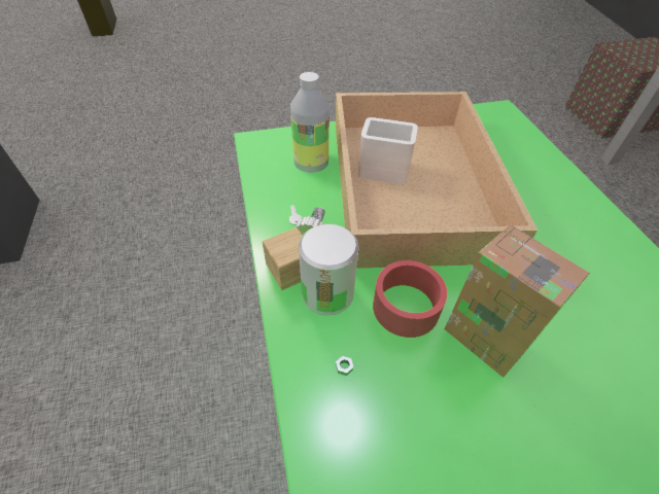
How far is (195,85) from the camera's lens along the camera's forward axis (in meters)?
2.474

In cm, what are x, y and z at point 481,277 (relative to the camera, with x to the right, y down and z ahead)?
(16.5, 3.3, 44.2)

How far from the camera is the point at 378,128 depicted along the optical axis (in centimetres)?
72.7

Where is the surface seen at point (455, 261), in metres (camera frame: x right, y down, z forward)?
(0.190, 0.022, 0.613)

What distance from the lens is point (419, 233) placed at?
0.561 meters

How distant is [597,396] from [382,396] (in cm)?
26.0

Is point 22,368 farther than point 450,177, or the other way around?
point 22,368

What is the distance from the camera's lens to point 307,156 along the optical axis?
73.3cm

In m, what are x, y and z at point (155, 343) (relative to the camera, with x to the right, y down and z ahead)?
(-0.577, 0.320, 1.356)

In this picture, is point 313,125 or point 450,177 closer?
point 313,125

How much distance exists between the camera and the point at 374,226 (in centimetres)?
66.7

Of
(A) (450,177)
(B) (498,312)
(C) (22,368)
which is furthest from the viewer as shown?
(C) (22,368)

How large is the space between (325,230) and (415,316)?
6.09 inches

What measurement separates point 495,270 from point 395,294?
0.186m

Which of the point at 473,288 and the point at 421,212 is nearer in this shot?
the point at 473,288

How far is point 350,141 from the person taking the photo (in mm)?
822

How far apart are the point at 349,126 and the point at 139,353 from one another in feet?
3.327

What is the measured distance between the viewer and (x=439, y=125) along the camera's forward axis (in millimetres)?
860

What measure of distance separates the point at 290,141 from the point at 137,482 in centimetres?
98.4

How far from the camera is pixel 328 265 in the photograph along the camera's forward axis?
0.478 metres

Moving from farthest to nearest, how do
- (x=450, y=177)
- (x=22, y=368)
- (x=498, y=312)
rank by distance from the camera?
1. (x=22, y=368)
2. (x=450, y=177)
3. (x=498, y=312)

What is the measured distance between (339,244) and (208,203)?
4.674 feet

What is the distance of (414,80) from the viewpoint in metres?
2.552
